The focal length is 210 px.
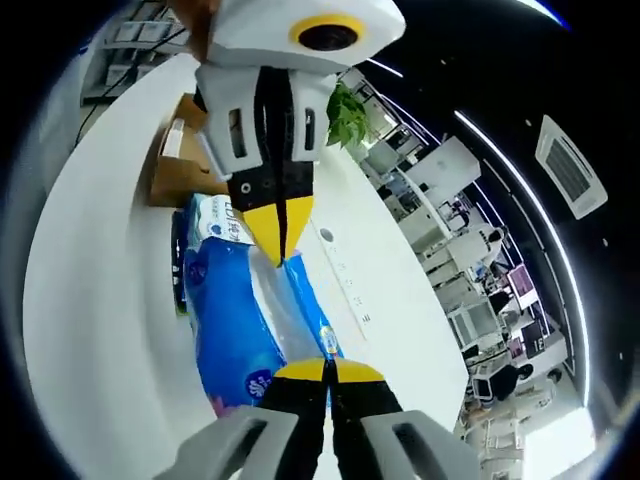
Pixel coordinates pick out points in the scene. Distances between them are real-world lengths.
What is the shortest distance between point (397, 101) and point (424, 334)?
6.845 meters

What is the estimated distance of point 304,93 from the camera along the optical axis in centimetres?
9.0

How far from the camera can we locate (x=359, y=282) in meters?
0.482

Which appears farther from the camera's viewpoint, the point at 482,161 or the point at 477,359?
the point at 482,161

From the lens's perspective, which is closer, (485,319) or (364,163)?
(485,319)

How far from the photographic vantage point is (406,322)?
0.539m

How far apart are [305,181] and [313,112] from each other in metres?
0.043

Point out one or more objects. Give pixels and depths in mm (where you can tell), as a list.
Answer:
- table (90, 300)
- brown cardboard shoe box (172, 170): 200 mm
- green potted plant (347, 107): 561 mm

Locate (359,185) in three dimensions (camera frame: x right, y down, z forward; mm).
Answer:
(138, -334, 919)

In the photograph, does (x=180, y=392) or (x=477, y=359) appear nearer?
(x=180, y=392)

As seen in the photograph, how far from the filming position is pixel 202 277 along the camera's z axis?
0.113m

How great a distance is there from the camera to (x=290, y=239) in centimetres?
13.2

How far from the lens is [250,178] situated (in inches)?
3.84

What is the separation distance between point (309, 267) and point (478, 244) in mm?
2449

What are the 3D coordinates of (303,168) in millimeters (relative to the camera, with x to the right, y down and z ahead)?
(-15, -53, 115)

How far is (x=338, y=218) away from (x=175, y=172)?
44.6cm

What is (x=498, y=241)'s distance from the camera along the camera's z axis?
6.264 feet

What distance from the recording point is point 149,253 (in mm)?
197
